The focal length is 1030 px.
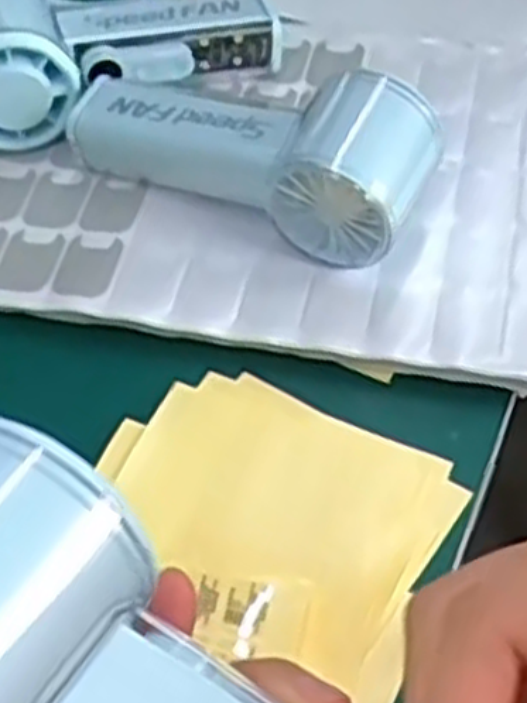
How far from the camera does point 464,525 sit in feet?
1.221

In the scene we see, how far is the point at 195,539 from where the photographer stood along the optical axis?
360mm

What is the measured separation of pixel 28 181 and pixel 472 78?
215 mm

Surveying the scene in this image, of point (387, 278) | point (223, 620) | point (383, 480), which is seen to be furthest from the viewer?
point (387, 278)

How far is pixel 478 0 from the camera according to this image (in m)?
0.596

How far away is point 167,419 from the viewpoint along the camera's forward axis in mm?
403

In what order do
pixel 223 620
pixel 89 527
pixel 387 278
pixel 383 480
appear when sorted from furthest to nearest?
1. pixel 387 278
2. pixel 383 480
3. pixel 223 620
4. pixel 89 527

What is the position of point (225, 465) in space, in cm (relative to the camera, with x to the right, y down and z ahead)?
(-1.5, 4.3, 39.1)

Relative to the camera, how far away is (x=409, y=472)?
385 mm

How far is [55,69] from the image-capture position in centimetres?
46.8

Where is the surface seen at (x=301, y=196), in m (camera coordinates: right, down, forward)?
(0.015, -0.061, 0.416)

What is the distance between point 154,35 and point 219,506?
22.8cm

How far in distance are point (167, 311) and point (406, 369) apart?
3.93 inches

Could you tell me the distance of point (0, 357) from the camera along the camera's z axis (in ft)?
1.410

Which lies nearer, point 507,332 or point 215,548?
point 215,548

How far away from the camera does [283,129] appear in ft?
1.399

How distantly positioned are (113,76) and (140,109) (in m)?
0.037

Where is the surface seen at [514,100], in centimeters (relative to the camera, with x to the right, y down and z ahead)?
(11.7, -11.6, 49.1)

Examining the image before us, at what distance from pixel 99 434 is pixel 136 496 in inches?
1.49

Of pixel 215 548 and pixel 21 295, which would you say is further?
pixel 21 295

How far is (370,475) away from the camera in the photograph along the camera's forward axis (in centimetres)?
38.7

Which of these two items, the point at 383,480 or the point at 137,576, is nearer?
the point at 137,576
